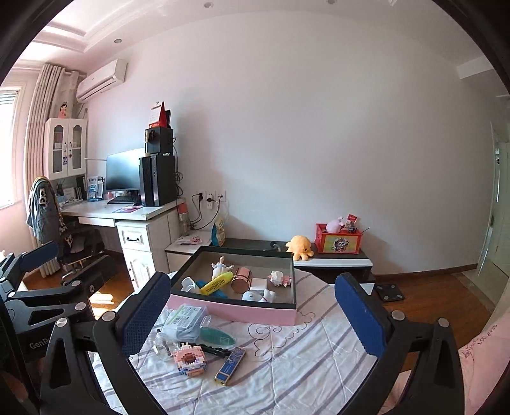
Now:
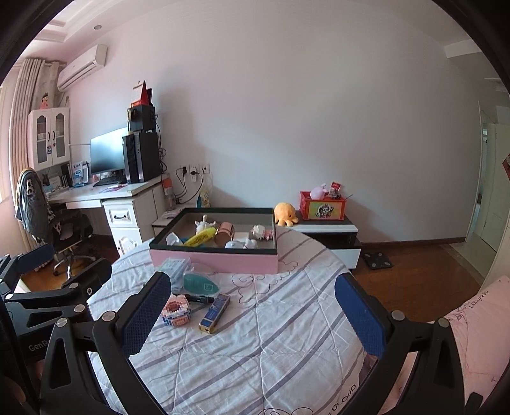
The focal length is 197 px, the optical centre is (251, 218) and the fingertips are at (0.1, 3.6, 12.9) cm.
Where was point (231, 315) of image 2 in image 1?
[246, 369]
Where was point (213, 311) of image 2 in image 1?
[229, 365]
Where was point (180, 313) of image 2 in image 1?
[196, 365]
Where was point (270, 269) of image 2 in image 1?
[288, 322]
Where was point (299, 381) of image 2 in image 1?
out of view
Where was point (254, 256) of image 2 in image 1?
[272, 310]
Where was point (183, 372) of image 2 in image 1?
out of view
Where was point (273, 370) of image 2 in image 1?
out of view
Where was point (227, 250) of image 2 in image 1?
[245, 303]
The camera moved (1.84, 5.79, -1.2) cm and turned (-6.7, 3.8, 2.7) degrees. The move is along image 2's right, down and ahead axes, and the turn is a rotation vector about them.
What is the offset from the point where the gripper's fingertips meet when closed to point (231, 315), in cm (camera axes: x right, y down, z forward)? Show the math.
Same point in image 1: (246, 369)
Lens distortion: too large to triangulate
Depth by eye: about 29.0 cm
Right of the camera: about -3.2 cm
Down from the camera: about 15.7 cm
From the fingertips = (right, down, depth) - fingertips = (-3.2, 15.7, 29.0) - (0.1, 3.6, 12.9) = (-3.3, 12.1, 16.1) cm
Between the fingers? no
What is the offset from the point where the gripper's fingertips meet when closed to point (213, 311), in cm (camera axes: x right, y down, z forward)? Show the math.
Same point in image 1: (229, 365)
Lens distortion: too large to triangulate
Depth by eye: about 28.2 cm
Right of the camera: about -5.9 cm
Down from the camera: about 14.6 cm
From the fingertips = (right, down, depth) - fingertips = (-5.9, 14.6, 28.2) - (0.1, 3.6, 12.9) = (-6.0, 11.0, 15.3) cm
Between the fingers? no
